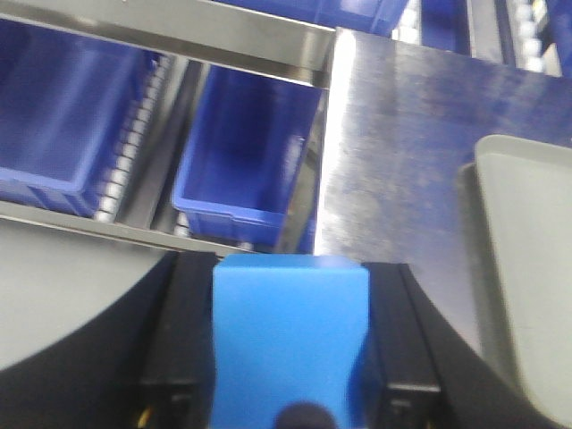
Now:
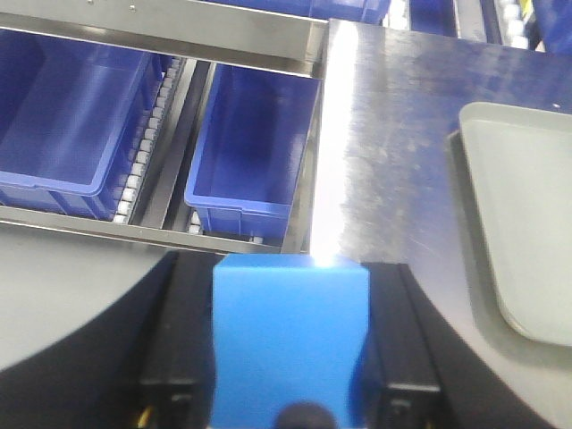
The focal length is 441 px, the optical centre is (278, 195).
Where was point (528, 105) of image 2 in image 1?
[546, 137]
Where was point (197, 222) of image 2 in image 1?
[186, 224]
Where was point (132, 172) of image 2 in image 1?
[118, 166]
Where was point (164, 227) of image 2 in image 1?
[149, 227]
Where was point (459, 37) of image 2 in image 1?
[474, 55]
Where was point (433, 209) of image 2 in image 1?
[443, 255]
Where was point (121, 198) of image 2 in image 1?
[105, 194]
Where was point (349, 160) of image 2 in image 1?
[354, 194]
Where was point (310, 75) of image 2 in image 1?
[312, 84]
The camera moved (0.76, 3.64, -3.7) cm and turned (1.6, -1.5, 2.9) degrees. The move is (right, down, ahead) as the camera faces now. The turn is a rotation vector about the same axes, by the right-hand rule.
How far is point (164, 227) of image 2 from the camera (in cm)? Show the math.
Same point in image 1: (149, 227)
Lens distortion: small
Without the rotation = (149, 227) rotated by (-1.6, 1.5, -2.9) degrees = (163, 245)
Shift in y = 245 - 227 = 18 px
Pixels from centre = 245 - 195 = 50 px
Depth = (focal length * move down - pixels from centre * move ahead) / shift = (441 * 3.64 - 50 * (-3.7)) / 18 = (1605.24 - (-185)) / 18 = 1790.24 / 18 = 99.5 cm
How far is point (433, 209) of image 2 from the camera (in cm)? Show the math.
Same point in image 1: (443, 255)
Lens distortion: small
Without the rotation = (443, 255) rotated by (-1.6, 1.5, -2.9) degrees = (460, 259)
Shift in y = 259 - 209 = 50 px
Pixels from centre = 259 - 195 = 64 px
Depth = (focal length * move down - pixels from centre * move ahead) / shift = (441 * 3.64 - 64 * (-3.7)) / 50 = (1605.24 - (-236.8)) / 50 = 1842.04 / 50 = 36.8 cm
